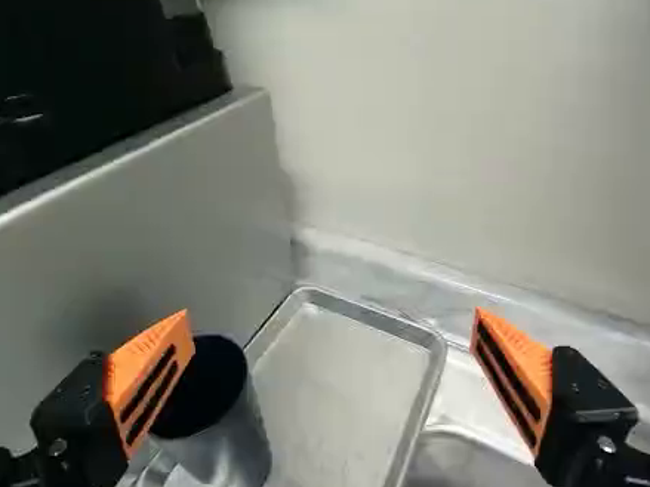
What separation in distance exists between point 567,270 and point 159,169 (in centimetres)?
42.7

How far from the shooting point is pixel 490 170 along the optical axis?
372 mm

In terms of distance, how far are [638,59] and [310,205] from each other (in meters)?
0.383

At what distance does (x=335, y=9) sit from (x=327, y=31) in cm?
2.2

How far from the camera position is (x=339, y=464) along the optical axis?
379 mm

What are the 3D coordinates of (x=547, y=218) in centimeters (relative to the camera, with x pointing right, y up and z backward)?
(23.5, 2.7, -37.3)

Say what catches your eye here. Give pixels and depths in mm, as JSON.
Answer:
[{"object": "metal tray", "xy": [345, 403], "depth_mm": 431}]

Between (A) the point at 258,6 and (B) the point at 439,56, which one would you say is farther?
(A) the point at 258,6

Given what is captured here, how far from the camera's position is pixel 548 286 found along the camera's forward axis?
416mm

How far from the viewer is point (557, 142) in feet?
1.074

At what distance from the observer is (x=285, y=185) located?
528mm

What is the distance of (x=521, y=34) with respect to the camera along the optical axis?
0.295 meters

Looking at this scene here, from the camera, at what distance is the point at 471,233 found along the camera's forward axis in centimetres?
42.4

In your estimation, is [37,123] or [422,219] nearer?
[37,123]

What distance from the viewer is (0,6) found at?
7.59 inches

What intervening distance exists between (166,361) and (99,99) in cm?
20.2

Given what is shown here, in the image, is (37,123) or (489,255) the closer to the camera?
(37,123)

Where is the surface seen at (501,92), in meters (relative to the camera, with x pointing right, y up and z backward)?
(0.165, 0.142, -0.327)
